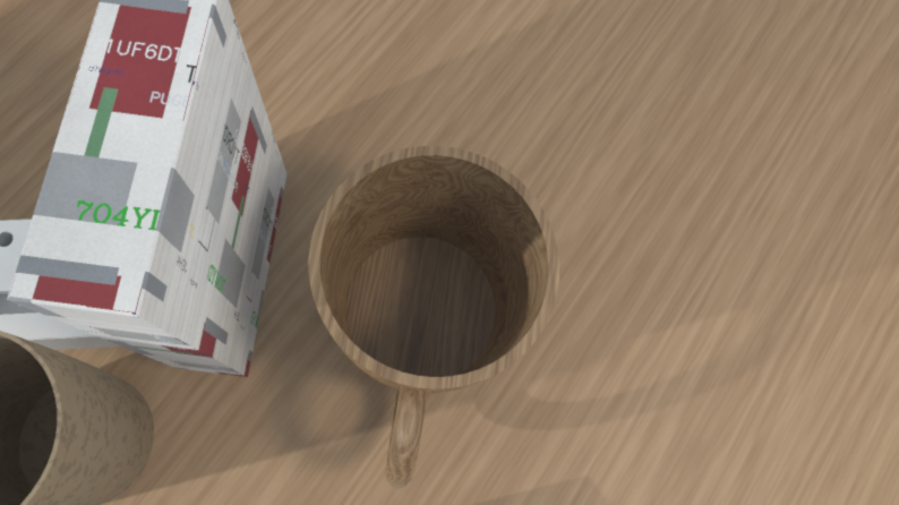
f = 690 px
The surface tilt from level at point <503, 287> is 85 deg.
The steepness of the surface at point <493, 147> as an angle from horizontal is 0 deg.
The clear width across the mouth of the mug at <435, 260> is 7.9 centimetres.
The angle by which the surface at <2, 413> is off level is 87 deg.
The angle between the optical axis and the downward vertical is 17 deg.
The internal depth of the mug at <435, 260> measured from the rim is 8.4 centimetres.
